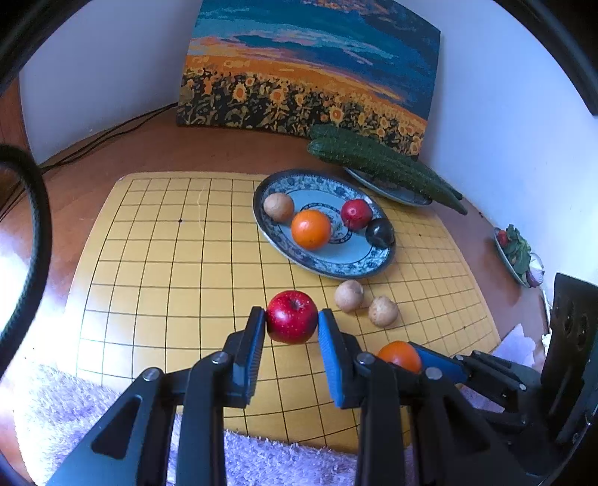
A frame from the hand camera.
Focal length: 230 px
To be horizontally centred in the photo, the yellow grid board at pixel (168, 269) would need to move right.
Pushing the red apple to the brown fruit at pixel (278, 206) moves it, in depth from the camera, farther
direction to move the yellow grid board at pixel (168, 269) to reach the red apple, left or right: right
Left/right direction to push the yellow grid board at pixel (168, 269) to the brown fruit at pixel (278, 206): right.
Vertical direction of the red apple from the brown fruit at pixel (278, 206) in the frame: down
